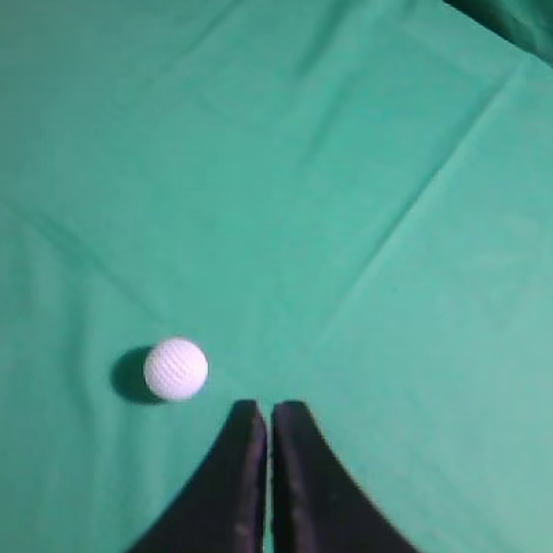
1. If you counted objects on each side of the photo's vertical midline, which side's count, right or left, would leave out the white dimpled ball @ x=176, y=364?
Right
2. Suppose the picture is rotated 270 degrees counterclockwise. Is the white dimpled ball @ x=176, y=364 then in the top or bottom half?
Top
